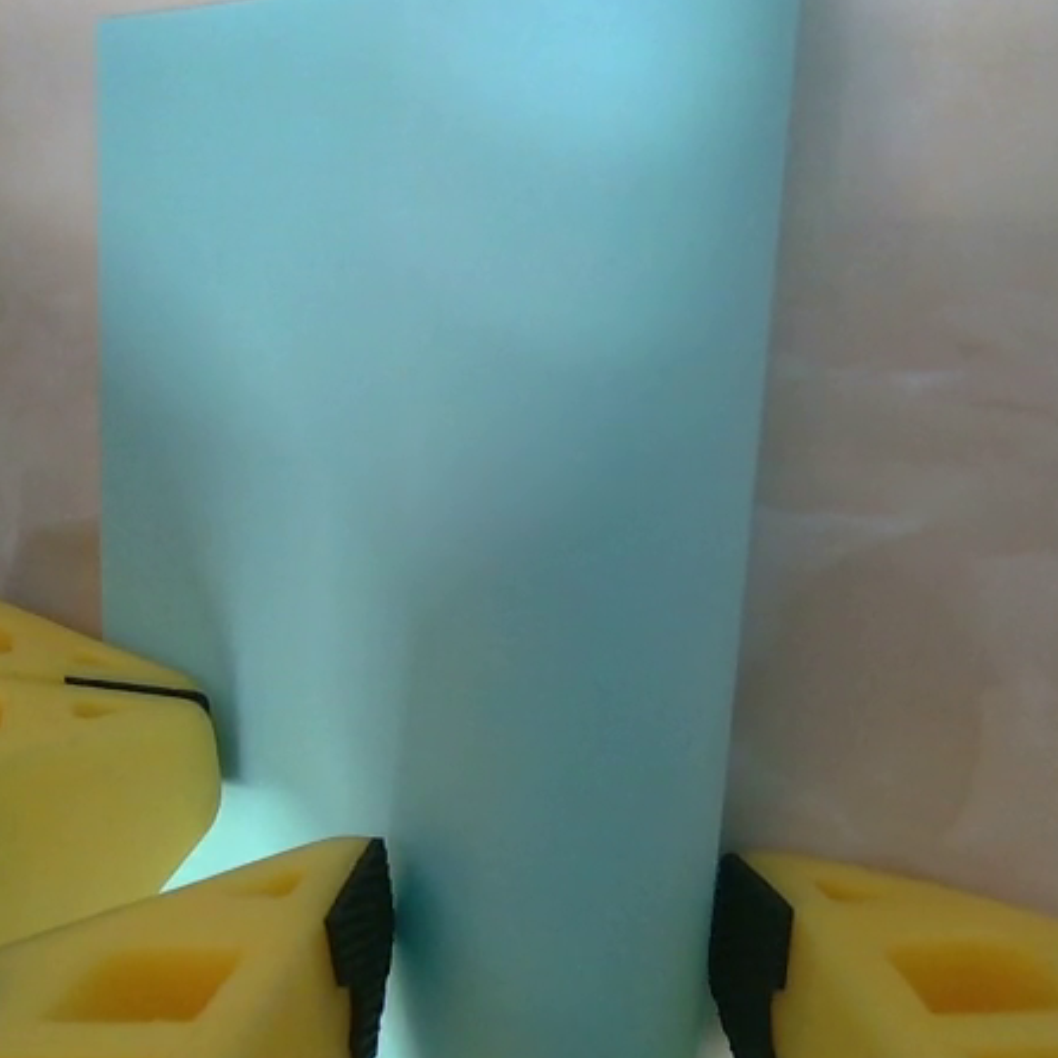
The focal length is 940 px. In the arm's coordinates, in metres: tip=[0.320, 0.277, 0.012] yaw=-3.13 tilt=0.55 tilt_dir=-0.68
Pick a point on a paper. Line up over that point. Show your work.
Paper: pixel (441, 222)
Where the gripper would land: (565, 881)
Error right in the image ≈ -0.012 m
Error up in the image ≈ 0.065 m
Image right, in the arm's axes = (cos(yaw), sin(yaw)) = (cos(-3.13), sin(-3.13)) = (-1.000, -0.012)
Image up, in the arm's axes = (-sin(yaw), cos(yaw)) = (0.012, -1.000)
Move = error right · image right + error up · image up = -0.012 · (-1.000, -0.012) + 0.065 · (0.012, -1.000) = (0.013, -0.065) m
Goal = tip + move = (0.320, 0.277) + (0.013, -0.065) = (0.333, 0.212) m
Length of the move = √(0.013² + (-0.065)²) = 0.066 m
Lined up to begin with (within 0.02 m)? 0.066 ≥ 0.02, so no
